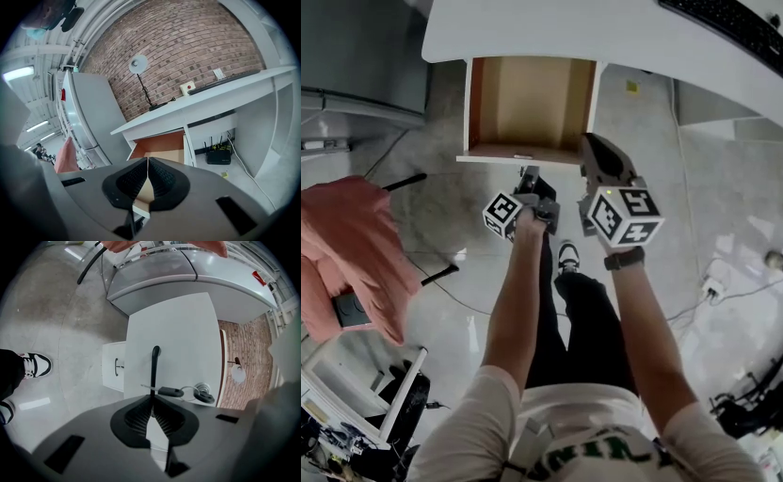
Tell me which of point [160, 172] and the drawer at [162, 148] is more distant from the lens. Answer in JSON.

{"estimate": "drawer at [162, 148]"}

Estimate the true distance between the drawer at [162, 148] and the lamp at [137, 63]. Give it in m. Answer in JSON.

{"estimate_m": 0.559}

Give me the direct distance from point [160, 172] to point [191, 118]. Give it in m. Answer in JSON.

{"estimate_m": 0.210}

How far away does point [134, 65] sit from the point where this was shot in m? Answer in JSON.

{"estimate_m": 0.411}

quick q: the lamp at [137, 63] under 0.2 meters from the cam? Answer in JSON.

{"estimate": false}

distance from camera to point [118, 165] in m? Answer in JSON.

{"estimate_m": 0.077}

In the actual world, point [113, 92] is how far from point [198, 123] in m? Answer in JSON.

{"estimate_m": 1.148}

